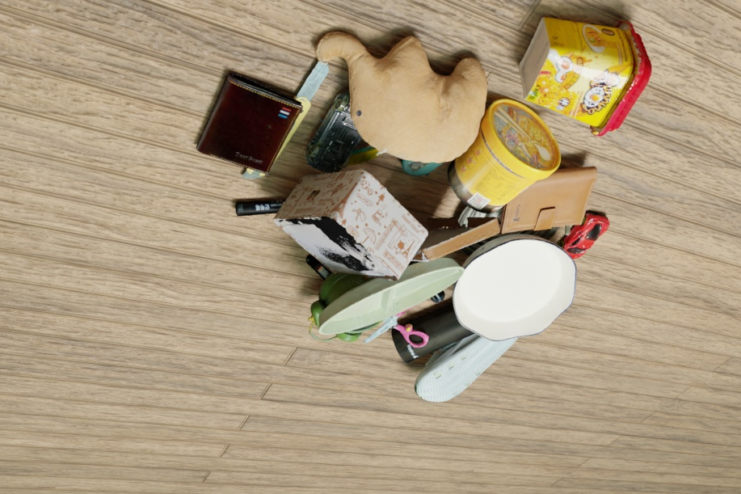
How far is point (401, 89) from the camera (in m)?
0.848
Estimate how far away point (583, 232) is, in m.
1.204
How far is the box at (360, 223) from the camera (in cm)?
99.5
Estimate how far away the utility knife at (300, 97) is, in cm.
93.4
